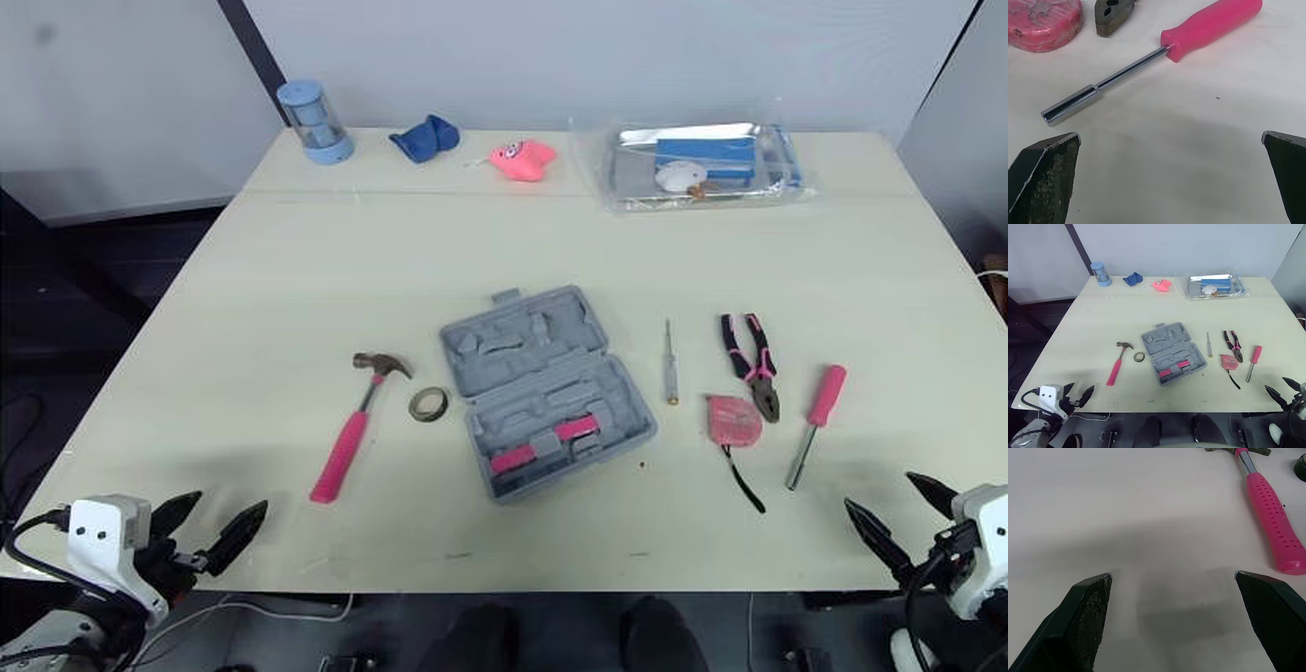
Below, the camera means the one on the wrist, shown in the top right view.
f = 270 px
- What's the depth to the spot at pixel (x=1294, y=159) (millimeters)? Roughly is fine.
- around 82 mm
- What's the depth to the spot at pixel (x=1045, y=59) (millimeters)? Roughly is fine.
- around 185 mm
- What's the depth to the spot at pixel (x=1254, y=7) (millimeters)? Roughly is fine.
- around 198 mm
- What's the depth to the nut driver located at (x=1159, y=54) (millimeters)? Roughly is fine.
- around 179 mm
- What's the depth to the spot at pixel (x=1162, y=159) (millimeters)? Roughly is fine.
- around 144 mm
